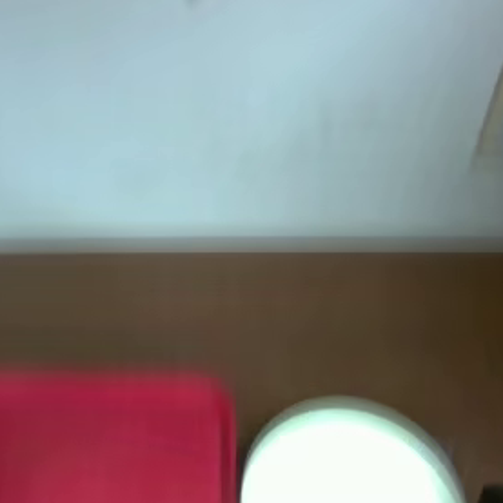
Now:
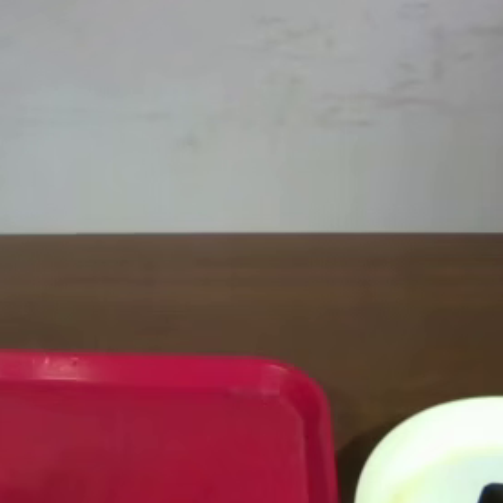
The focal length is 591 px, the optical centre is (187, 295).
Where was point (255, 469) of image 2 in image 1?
[192, 455]
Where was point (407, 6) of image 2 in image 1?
[302, 92]
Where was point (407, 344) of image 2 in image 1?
[291, 352]
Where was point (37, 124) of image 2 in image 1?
[14, 166]
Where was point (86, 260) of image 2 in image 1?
[63, 273]
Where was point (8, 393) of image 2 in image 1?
[31, 405]
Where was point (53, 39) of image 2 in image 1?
[25, 106]
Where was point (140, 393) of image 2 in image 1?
[119, 401]
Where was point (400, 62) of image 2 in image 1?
[297, 129]
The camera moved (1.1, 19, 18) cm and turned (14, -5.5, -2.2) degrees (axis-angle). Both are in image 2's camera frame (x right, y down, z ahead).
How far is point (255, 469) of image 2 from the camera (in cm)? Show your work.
Same point in image 1: (192, 455)
Lens distortion: small
With the camera's turn undone = (192, 455) rotated by (-14, 5.5, 2.2) degrees = (243, 627)
Shift in y = 627 - 469 = 158 px
Pixels from centre = 627 - 295 = 332 px
Depth = (focal length × move down - pixels from centre × move ahead) / shift = (591 × 19 - 332 × 18) / 158 = (11229 - 5976) / 158 = 5253 / 158 = 33.2 cm
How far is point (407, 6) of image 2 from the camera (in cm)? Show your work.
Same point in image 1: (302, 92)
Lens distortion: small
With the camera's turn undone = (302, 92) rotated by (-14, 5.5, 2.2) degrees = (360, 246)
Shift in y = 246 - 6 = 240 px
Pixels from centre = 246 - 295 = -49 px
Depth = (focal length × move down - pixels from centre × move ahead) / shift = (591 × 19 - (-49) × 18) / 240 = (11229 - (-882)) / 240 = 12111 / 240 = 50.5 cm
